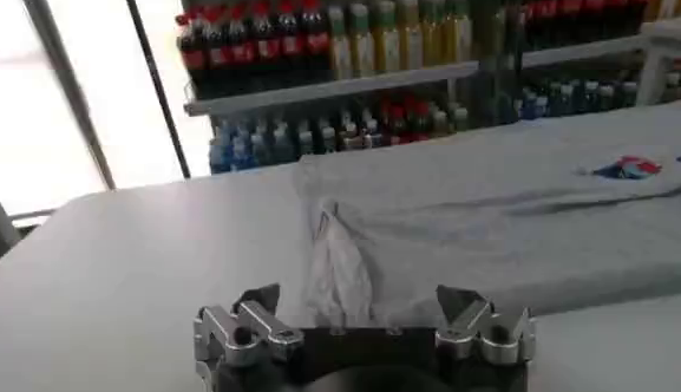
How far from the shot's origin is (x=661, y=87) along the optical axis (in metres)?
1.070

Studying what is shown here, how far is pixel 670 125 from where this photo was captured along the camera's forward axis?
1.428 feet

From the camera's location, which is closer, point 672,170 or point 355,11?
point 672,170

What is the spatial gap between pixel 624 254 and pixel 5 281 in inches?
18.81

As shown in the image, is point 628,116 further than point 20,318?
Yes

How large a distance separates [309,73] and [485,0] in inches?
20.93

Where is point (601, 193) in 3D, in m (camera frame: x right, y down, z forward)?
(0.220, -0.002, 0.330)

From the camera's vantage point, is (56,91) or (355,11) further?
(56,91)

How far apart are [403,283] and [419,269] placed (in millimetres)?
18

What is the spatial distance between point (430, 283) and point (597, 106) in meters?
1.332

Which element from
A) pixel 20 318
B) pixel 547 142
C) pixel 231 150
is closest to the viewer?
pixel 20 318

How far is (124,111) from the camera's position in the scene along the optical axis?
5.888 feet

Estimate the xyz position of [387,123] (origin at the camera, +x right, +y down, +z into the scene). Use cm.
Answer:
(15.1, -23.3, 125.6)

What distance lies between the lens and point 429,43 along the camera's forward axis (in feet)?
3.798

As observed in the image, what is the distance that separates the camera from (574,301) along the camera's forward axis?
0.231m

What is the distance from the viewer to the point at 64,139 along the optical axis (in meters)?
1.846

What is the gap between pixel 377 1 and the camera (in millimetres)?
1158

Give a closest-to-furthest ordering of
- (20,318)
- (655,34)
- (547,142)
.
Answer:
1. (20,318)
2. (547,142)
3. (655,34)

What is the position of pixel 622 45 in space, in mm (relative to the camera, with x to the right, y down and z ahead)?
(843, -450, 1169)

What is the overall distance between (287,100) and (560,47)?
836 mm

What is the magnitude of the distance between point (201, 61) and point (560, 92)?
43.93 inches

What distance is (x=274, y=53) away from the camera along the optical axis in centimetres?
112.0

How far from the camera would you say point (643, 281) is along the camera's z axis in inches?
9.42
